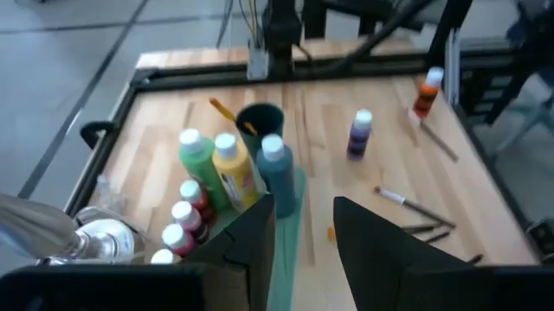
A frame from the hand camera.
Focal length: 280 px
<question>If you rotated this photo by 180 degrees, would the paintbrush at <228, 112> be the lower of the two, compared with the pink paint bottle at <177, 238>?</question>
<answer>yes</answer>
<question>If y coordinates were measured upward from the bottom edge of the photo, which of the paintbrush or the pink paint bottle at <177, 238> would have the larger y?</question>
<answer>the paintbrush</answer>
